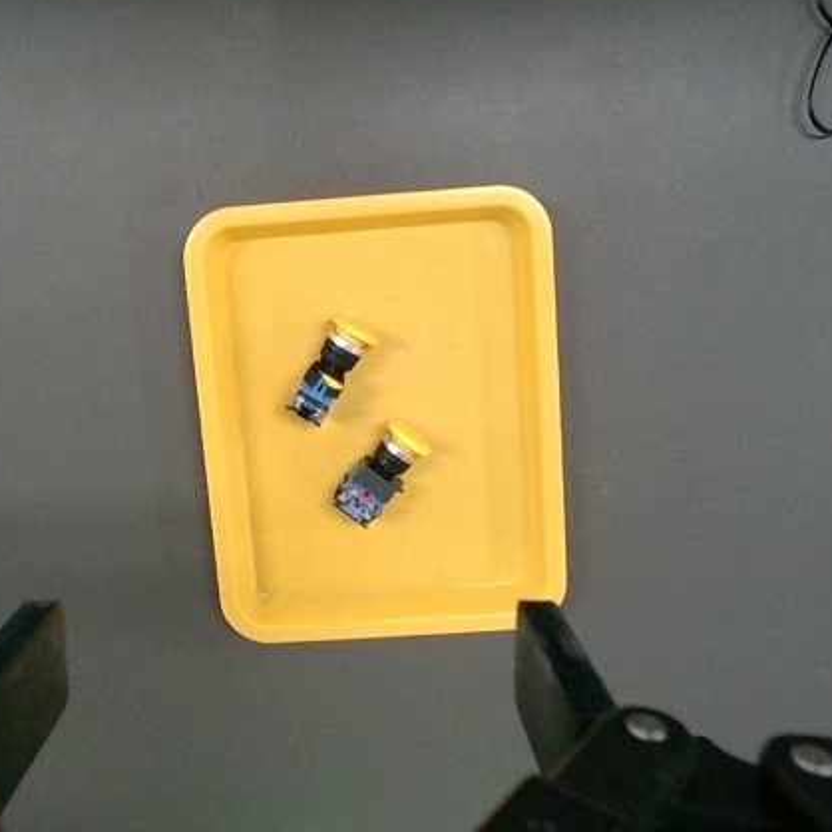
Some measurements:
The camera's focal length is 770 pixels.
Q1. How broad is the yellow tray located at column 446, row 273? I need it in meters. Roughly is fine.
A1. 0.27 meters

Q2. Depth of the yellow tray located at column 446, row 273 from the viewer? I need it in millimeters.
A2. 583 millimeters

